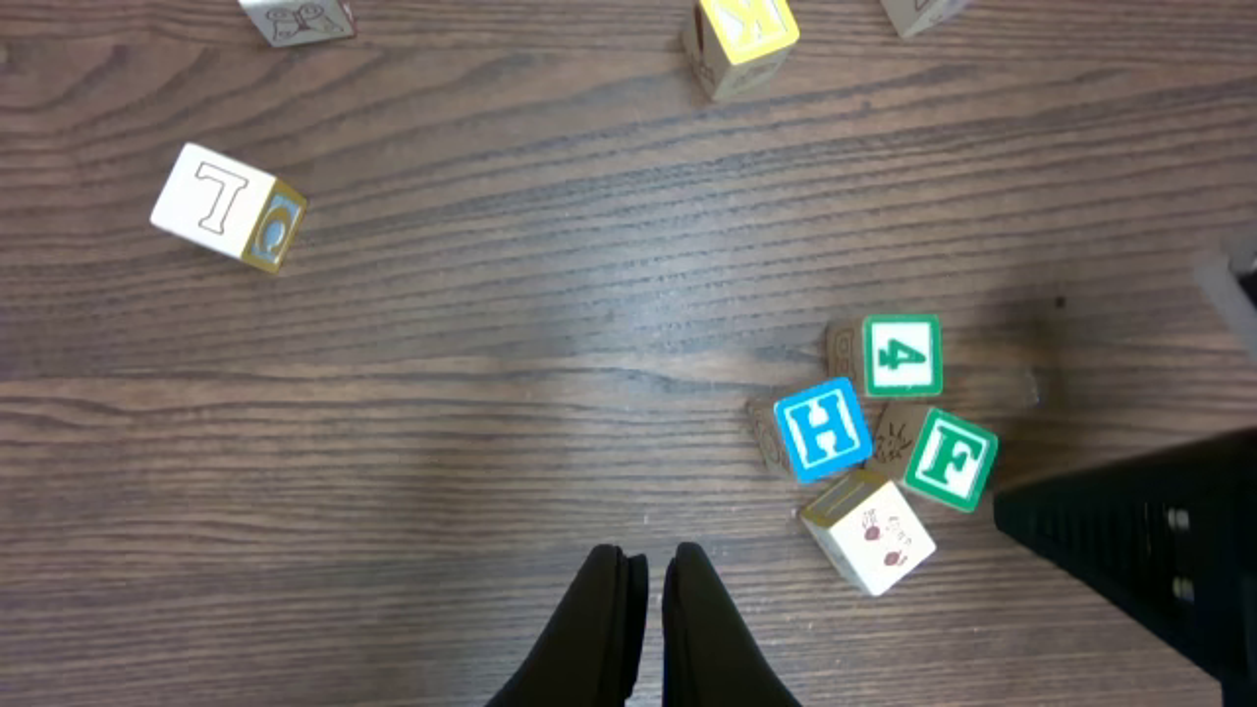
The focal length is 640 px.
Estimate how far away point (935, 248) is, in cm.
26.4
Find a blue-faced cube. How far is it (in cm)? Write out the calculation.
Position in the image: (810, 425)
Endpoints: (762, 448), (863, 415)
Apparent span = √((863 − 762)² + (448 − 415)²) = 106 px
Actual span ≈ 3.7 cm
Distance from the camera = focal length × actual span ÷ apparent span = 640 × 3.7 ÷ 106 = 22.3 cm
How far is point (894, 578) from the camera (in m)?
0.224
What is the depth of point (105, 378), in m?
0.224
